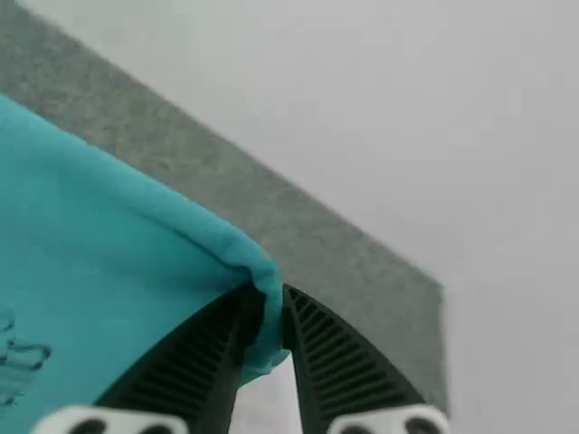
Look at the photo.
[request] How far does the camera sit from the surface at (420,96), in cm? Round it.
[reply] 47 centimetres
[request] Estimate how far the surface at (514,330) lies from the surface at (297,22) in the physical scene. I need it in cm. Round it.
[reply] 53 centimetres
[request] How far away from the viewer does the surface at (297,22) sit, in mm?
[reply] 425 millimetres
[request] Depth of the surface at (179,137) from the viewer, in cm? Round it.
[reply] 49 centimetres
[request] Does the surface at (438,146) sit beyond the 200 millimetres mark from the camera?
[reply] yes
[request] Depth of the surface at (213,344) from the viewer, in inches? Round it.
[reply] 4 inches
